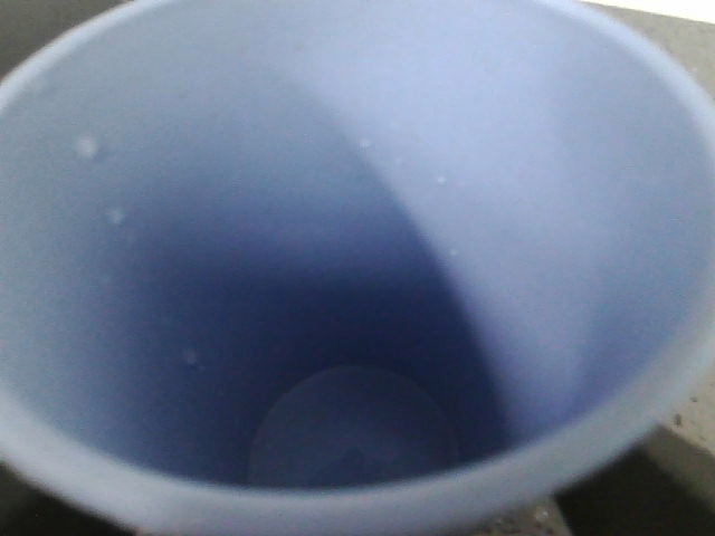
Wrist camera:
From where this photo was taken, how far away is the spot at (x=289, y=449) (cm)? It's about 14.7 cm away.
Depth reading at the spot at (x=514, y=123) (cm)? Around 9.4 cm.
What's the camera's distance to the spot at (x=106, y=70) (cm)? Maybe 8.2 cm.
does the spot at (x=291, y=115) sit further than 20 cm away from the lens
Reply YES or NO. NO
distance camera the spot at (x=197, y=309)
(Unit: cm) Around 11.3 cm.
What's the distance from my viewpoint to the spot at (x=342, y=20) (cm)? Roughly 9.9 cm from the viewpoint.
depth of the spot at (x=362, y=109)
(Unit: cm) Looks like 10.9 cm.
